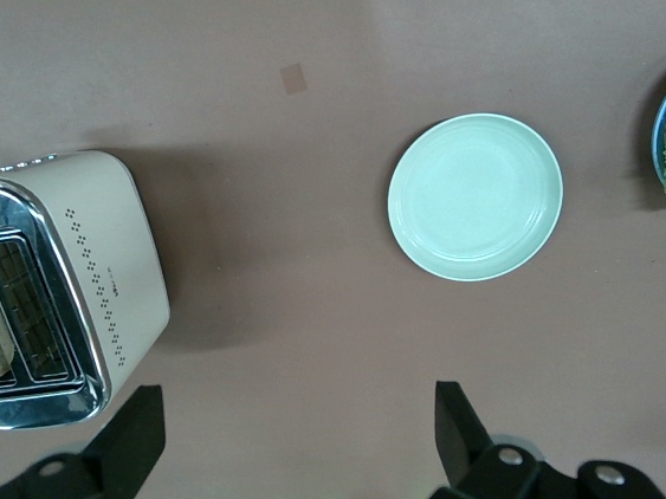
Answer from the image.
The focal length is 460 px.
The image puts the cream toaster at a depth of 16.8in.
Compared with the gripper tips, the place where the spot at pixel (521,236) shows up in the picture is higher.
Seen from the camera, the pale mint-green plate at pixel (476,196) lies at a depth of 21.2in.
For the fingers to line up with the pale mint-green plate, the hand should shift 7.1in to the right.
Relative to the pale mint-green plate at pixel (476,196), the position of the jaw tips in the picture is lower.
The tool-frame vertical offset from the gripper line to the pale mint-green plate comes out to 2.2in up.
